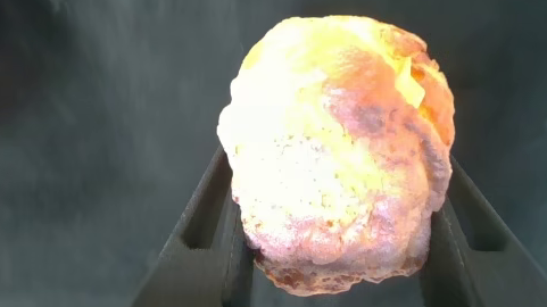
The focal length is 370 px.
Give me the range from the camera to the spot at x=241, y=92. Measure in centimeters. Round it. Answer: 9 cm
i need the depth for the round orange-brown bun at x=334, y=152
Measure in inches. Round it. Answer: 3 in
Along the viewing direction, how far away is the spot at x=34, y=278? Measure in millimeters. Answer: 224 mm
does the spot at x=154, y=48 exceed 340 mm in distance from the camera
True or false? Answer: False
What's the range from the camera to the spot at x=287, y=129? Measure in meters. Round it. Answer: 0.08 m
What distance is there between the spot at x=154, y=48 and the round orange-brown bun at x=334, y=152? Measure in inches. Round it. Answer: 4 in
